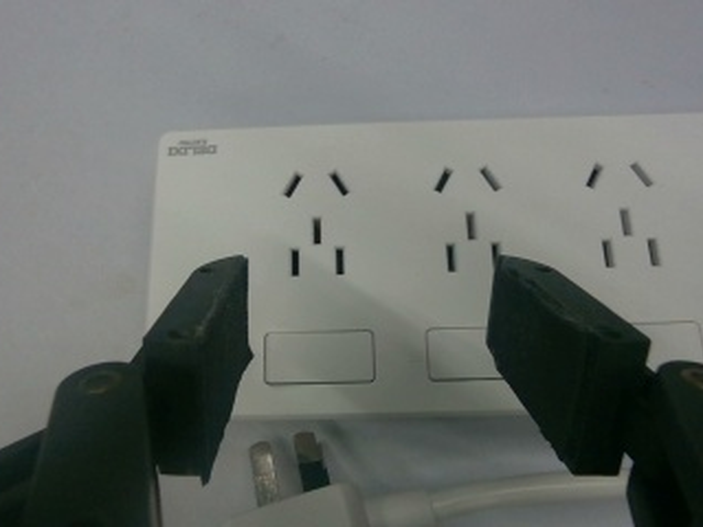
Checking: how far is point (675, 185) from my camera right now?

14.1 centimeters

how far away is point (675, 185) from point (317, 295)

10.7 centimeters

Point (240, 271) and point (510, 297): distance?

5.1 centimeters

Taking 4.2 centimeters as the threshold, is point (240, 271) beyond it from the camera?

yes

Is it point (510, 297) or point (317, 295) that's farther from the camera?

point (317, 295)

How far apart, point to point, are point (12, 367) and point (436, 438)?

14.1 centimeters

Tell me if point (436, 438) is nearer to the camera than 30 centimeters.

yes

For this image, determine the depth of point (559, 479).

12.8 centimeters

